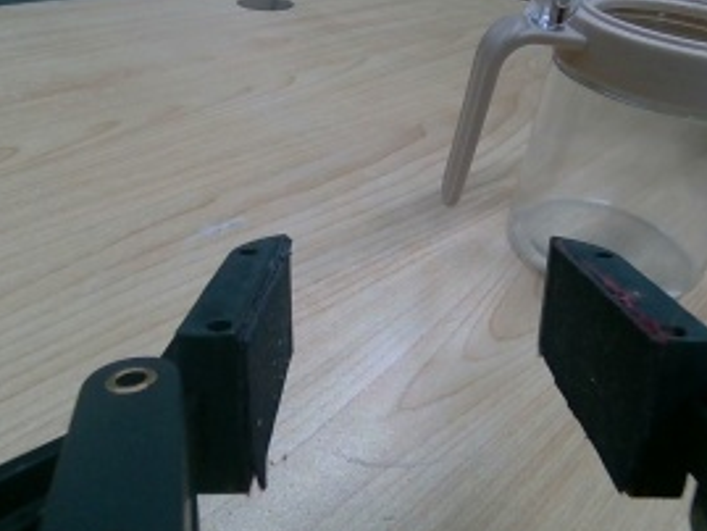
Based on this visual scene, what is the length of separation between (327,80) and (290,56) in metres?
0.048

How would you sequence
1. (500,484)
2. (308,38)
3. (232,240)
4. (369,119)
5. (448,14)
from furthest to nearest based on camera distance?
(448,14) > (308,38) > (369,119) > (232,240) > (500,484)

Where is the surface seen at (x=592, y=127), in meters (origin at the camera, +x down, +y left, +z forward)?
(-0.045, -0.079, 0.184)

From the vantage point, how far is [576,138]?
0.190 m

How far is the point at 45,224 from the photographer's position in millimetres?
224

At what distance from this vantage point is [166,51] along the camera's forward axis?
0.384 meters

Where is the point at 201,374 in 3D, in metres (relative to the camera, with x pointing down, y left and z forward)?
(0.014, 0.019, 0.074)

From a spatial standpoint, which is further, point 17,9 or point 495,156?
point 17,9

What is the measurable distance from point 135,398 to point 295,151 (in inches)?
9.13

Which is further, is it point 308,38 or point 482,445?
point 308,38

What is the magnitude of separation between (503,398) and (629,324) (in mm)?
104

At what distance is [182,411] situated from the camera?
0.064 metres

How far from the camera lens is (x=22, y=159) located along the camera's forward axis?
262 mm

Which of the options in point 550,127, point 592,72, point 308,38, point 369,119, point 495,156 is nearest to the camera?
point 592,72

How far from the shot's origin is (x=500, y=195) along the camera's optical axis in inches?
10.50

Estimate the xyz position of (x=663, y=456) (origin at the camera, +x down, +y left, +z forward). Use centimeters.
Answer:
(2.5, -4.0, 7.3)

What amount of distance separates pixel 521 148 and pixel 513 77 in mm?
110

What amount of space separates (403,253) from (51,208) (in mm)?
144

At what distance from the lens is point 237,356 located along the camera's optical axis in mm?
73

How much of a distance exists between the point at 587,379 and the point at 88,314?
160 millimetres

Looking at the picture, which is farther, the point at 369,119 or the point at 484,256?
the point at 369,119

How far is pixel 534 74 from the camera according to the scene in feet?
1.319

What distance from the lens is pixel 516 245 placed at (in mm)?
230
